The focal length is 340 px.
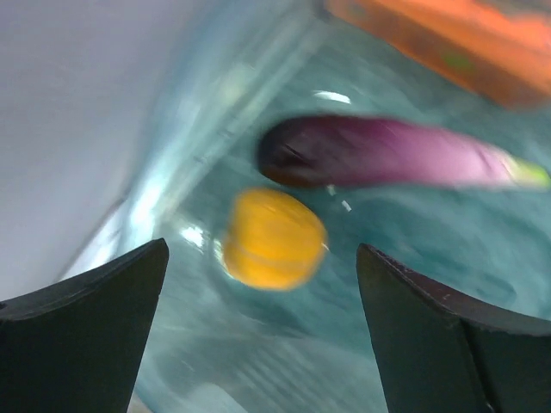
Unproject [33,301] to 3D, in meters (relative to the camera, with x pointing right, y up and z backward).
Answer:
(-0.057, -0.022, -0.078)

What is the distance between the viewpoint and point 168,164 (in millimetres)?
238

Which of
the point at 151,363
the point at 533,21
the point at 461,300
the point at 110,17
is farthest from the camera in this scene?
the point at 151,363

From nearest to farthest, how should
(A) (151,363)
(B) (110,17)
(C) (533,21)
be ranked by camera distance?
1. (C) (533,21)
2. (B) (110,17)
3. (A) (151,363)

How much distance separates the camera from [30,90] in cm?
23.6

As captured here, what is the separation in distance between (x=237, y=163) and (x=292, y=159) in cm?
6.0

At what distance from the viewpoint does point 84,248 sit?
0.26m

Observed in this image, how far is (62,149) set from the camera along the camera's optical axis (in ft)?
0.79

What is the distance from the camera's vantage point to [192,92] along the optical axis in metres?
0.23

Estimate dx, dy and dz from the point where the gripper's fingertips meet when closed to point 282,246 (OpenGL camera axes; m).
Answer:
(0.011, -0.005, -0.050)

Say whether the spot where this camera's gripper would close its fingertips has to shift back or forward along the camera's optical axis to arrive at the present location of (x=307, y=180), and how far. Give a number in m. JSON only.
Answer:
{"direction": "forward", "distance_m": 0.040}

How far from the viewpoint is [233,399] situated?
0.26 metres

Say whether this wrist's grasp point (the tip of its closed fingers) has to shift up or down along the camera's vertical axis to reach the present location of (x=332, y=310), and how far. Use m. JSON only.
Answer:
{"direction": "down", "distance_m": 0.056}

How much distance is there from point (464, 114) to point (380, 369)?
0.583 ft

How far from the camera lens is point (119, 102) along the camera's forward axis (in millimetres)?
233

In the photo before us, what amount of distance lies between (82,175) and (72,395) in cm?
19.6

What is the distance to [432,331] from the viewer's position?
77 millimetres

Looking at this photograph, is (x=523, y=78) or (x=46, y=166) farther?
(x=46, y=166)

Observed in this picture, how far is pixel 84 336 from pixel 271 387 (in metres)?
0.21

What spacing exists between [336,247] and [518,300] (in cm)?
13.3

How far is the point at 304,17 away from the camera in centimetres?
21.7

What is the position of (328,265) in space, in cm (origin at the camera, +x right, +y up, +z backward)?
(3.8, -4.0, -24.0)

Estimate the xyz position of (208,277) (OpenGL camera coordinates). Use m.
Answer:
(-0.048, -0.051, -0.248)

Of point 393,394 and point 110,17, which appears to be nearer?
point 393,394

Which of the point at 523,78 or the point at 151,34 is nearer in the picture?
the point at 523,78

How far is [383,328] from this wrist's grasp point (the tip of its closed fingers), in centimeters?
6.1

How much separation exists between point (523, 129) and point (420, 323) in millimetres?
199
